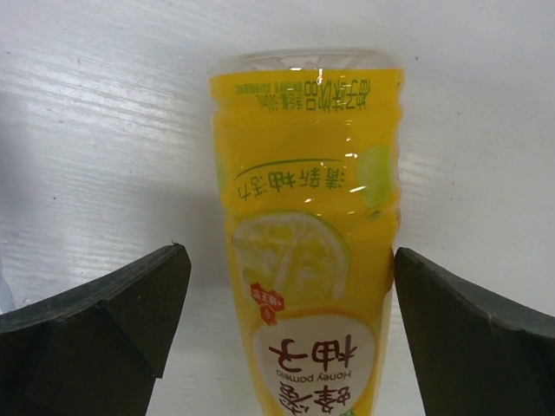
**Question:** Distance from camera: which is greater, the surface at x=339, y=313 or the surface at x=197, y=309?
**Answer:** The surface at x=197, y=309 sits farther back.

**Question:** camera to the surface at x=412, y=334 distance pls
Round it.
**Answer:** It's about 5 inches away.

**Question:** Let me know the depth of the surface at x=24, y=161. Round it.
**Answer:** Around 6 inches.

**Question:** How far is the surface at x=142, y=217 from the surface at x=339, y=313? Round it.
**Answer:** I get 4 inches.

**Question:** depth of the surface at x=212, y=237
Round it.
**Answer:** About 7 inches.

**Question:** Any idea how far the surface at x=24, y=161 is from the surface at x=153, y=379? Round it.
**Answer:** About 4 inches apart.

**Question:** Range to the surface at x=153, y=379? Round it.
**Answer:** 5 inches.

